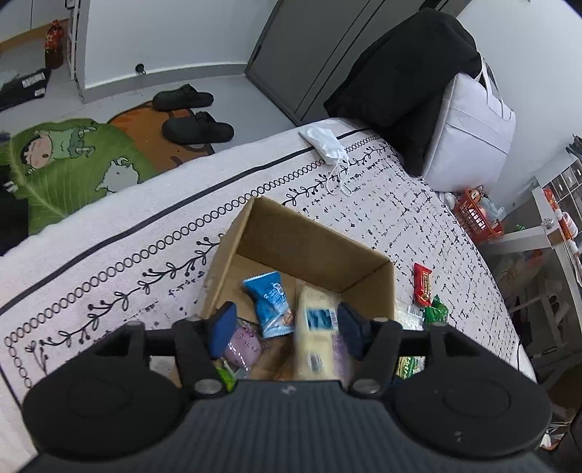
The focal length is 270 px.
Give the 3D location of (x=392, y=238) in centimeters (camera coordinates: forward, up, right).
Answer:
(41.1, 0.7, 16.8)

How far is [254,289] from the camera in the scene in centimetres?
25.5

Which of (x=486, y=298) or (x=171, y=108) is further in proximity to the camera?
(x=171, y=108)

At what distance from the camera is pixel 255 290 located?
0.837 feet

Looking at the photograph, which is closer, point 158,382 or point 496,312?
point 158,382

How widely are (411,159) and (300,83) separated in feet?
2.915

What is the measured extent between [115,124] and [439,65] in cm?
104.8

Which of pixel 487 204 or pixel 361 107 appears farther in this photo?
pixel 487 204

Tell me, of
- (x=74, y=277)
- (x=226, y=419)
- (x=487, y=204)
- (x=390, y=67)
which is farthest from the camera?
(x=487, y=204)

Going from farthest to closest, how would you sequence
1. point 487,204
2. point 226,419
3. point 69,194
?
point 69,194 > point 487,204 > point 226,419

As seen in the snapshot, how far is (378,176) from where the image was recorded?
470 millimetres

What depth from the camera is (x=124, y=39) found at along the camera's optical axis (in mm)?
692

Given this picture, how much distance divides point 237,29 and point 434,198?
1.216 metres

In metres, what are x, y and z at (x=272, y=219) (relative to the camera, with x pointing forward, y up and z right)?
(0.242, 0.020, -0.013)

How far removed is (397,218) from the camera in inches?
17.15

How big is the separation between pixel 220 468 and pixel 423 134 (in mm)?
584

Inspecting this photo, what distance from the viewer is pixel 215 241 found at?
0.293 m

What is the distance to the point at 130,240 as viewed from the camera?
249mm

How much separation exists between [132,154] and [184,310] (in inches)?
31.09

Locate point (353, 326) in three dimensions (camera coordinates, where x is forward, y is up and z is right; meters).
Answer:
(0.108, -0.035, 0.028)

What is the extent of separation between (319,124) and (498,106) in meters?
0.482

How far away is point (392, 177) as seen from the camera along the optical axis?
1.621 ft

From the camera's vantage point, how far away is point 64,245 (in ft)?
0.686
